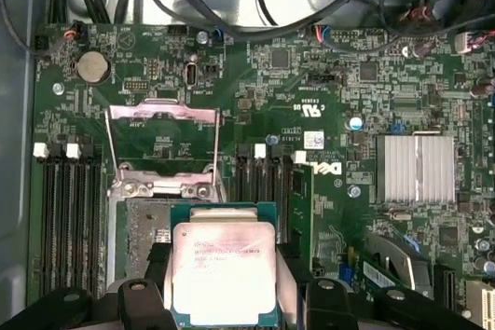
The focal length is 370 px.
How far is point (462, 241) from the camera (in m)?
0.23
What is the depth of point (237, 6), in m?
0.26
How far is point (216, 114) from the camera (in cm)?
24.0
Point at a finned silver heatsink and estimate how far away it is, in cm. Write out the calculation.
Position in the image: (416, 164)
Opposite edges: (378, 169), (454, 169)
Size in pixels = 454 - 378 = 76 px
Real size ≈ 4.6 cm
Distance = focal length × real size / size in pixels = 370 × 4.6 / 76 = 22.4 cm
